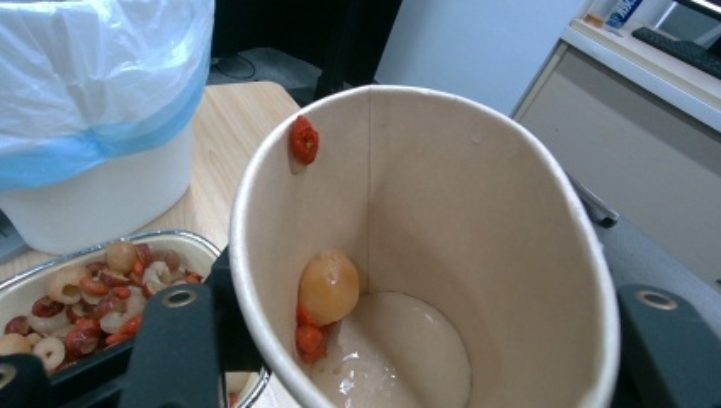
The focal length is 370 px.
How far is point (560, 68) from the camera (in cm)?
124.7
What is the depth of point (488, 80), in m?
1.443
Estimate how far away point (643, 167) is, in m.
1.130
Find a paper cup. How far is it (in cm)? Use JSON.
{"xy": [431, 191], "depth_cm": 12.8}
